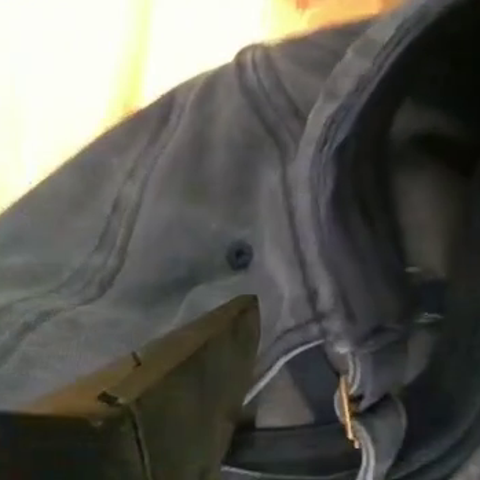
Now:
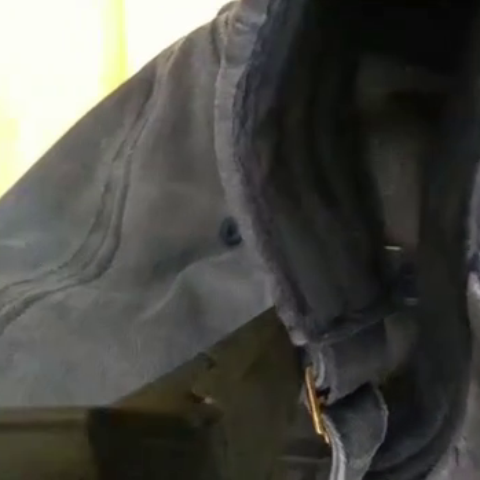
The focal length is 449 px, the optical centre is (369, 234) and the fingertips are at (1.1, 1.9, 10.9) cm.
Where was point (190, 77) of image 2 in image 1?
[211, 106]
